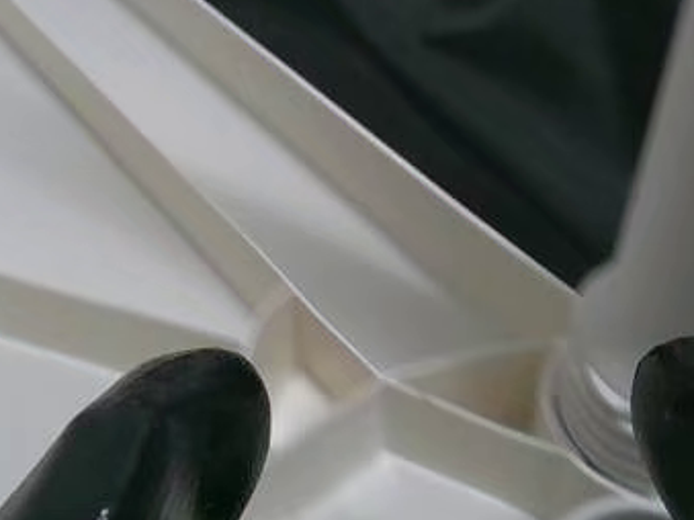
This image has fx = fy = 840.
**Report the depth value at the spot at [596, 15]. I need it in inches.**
It's about 15 in away.

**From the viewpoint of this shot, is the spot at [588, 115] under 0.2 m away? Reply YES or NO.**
NO

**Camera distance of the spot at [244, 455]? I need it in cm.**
Its depth is about 9 cm.

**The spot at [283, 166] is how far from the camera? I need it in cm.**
The spot at [283, 166] sits about 30 cm away.

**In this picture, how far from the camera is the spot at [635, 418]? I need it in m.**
About 0.10 m.

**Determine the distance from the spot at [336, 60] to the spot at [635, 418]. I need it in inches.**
It's about 11 in.

